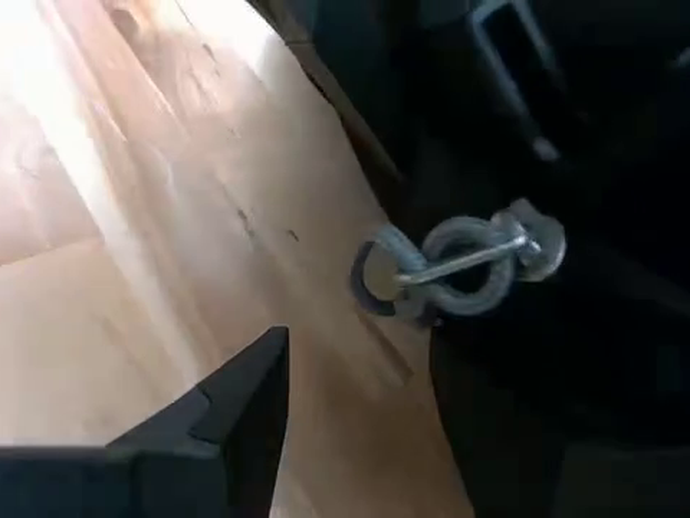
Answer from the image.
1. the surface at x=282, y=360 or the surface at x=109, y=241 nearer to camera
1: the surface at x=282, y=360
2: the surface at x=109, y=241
1: the surface at x=282, y=360
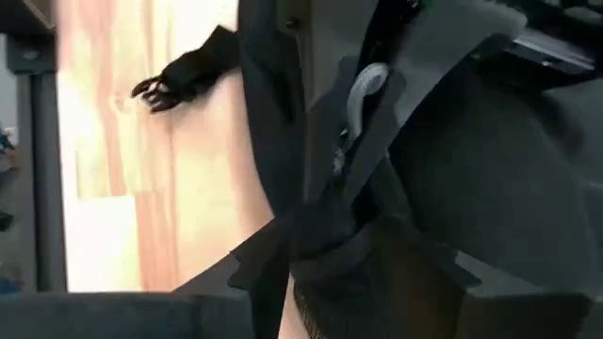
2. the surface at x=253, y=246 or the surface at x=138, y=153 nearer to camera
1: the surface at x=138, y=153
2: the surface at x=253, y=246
2: the surface at x=253, y=246
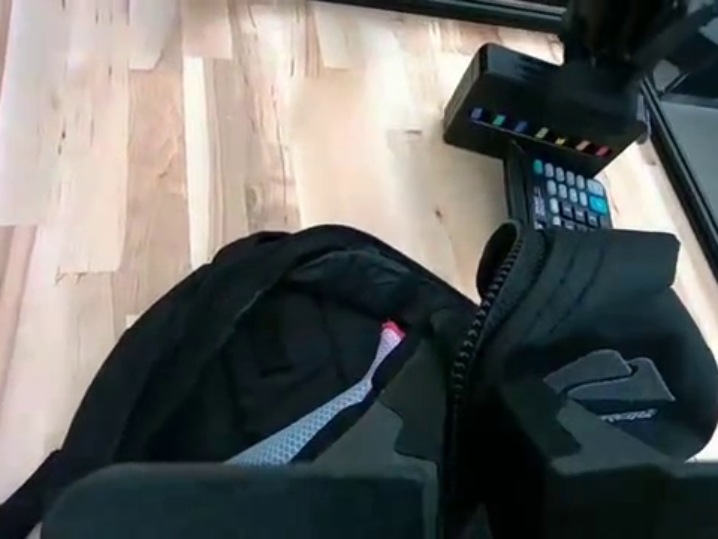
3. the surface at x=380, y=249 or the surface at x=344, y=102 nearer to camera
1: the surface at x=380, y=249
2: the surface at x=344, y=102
1: the surface at x=380, y=249
